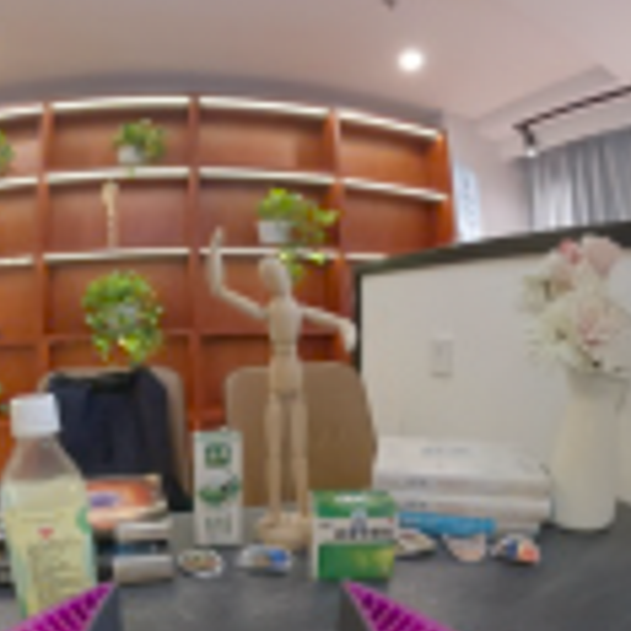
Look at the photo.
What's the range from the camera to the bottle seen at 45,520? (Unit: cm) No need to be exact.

About 23 cm

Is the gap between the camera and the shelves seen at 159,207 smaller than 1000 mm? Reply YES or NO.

NO

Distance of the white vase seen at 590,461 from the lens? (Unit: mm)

About 523 mm

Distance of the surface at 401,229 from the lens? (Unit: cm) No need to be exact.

About 296 cm

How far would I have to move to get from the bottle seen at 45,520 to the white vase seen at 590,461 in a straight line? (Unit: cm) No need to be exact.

About 61 cm

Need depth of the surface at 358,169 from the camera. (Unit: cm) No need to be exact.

About 288 cm

